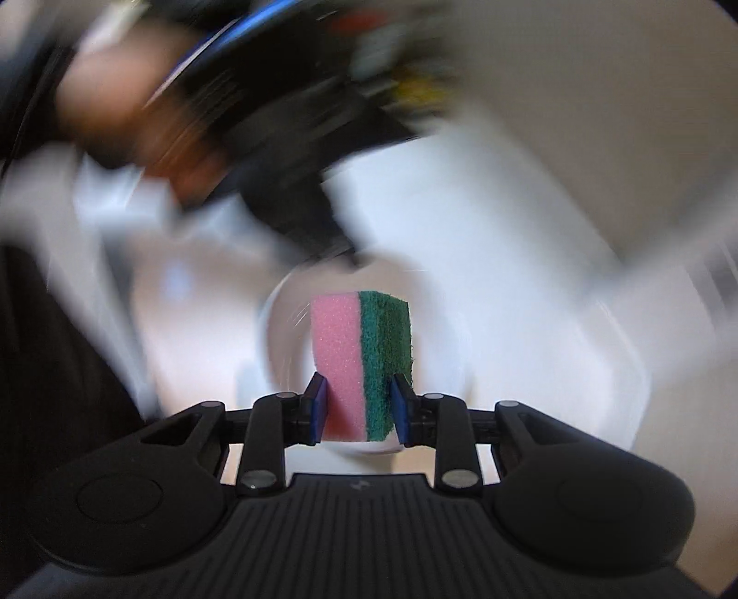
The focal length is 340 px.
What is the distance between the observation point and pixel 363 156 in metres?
0.458

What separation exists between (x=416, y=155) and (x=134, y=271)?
16.27 inches

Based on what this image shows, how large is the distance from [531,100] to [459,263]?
31.3 cm

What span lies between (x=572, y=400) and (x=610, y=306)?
13.4 centimetres

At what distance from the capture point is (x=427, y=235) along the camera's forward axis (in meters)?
0.418

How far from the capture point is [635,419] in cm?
30.9

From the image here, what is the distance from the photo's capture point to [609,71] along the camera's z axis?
310mm

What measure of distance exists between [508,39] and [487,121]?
157 mm

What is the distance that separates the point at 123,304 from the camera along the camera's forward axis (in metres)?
0.284

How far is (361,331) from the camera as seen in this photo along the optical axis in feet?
0.434

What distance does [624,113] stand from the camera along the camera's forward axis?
33.0cm

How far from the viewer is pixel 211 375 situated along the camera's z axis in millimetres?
282

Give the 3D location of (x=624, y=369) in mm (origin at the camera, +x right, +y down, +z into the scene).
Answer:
(373, 102, 374)

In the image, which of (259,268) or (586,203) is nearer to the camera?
(259,268)

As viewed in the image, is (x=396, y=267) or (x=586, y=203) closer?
(x=396, y=267)

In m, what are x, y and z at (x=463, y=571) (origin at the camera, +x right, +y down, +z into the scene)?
(0.014, 0.038, 0.035)

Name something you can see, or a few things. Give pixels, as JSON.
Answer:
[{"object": "bowl", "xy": [281, 341]}]

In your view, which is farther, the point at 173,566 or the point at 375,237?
the point at 375,237
